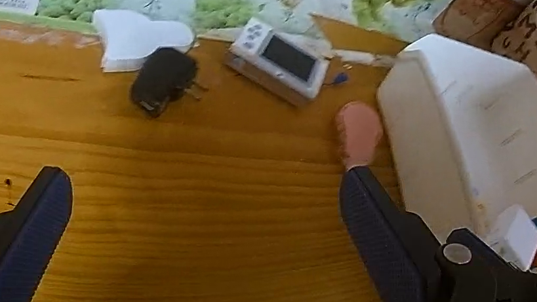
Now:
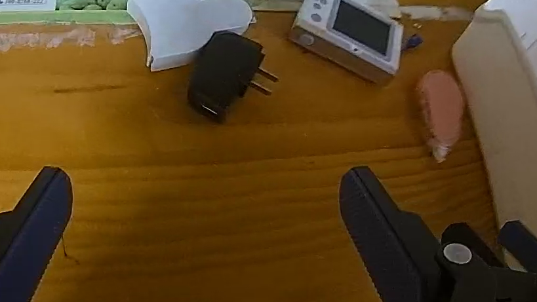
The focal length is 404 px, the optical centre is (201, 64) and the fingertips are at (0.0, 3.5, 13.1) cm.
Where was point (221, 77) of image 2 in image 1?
[159, 82]
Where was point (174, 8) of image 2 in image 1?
[130, 25]
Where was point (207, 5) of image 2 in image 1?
[156, 25]
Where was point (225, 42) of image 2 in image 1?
[166, 56]
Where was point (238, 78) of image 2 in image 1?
[174, 85]
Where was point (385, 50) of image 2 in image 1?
[307, 77]
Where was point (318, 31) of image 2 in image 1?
[248, 56]
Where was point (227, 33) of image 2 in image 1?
[169, 48]
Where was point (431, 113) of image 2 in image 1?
[347, 137]
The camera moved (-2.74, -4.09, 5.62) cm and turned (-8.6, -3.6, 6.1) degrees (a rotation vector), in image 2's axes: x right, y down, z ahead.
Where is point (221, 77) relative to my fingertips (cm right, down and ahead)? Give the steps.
Match in image 1: (159, 82)
Lens distortion: small
With the camera's turn undone = (159, 82) rotated by (8.6, 3.6, -6.1) degrees = (183, 24)
Disparity in y = 24 - 77 = -53 px
Pixels from centre = 24 - 64 = -40 px
Depth = (focal length * move down - pixels from centre * move ahead) / disparity = (404 * (-4.09) - (-40) * 5.62) / (-53) = (-1652.36 - (-224.8)) / (-53) = -1427.56 / (-53) = 26.9 cm
Right of the camera = (x - centre x) * depth / focal length = (221 - 201) * 26.9 / 404 = 1.3 cm
Down from the camera = (y - centre y) * depth / focal length = (77 - 64) * 26.9 / 404 = 0.9 cm
From the fingertips = (right, down, depth) - fingertips = (1.3, 0.9, 26.9) - (0.0, 3.5, 13.1) = (1.3, -2.6, 13.8) cm
Is that point where the fingertips would close? no
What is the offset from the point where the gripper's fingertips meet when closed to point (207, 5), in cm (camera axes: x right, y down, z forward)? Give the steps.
Match in image 1: (156, 25)
Lens distortion: small
With the camera's turn undone = (156, 25) rotated by (8.6, 3.6, -6.1) degrees = (174, -33)
Disparity in y = -33 - 5 = -38 px
Pixels from centre = -33 - 64 = -97 px
Depth = (focal length * move down - pixels from centre * move ahead) / disparity = (404 * (-4.09) - (-97) * 5.62) / (-38) = (-1652.36 - (-545.14)) / (-38) = -1107.22 / (-38) = 29.1 cm
Right of the camera = (x - centre x) * depth / focal length = (207 - 201) * 29.1 / 404 = 0.4 cm
Down from the camera = (y - centre y) * depth / focal length = (5 - 64) * 29.1 / 404 = -4.2 cm
From the fingertips = (right, down, depth) - fingertips = (0.4, -4.2, 29.1) - (0.0, 3.5, 13.1) = (0.4, -7.7, 16.0) cm
Is that point where the fingertips would close? no
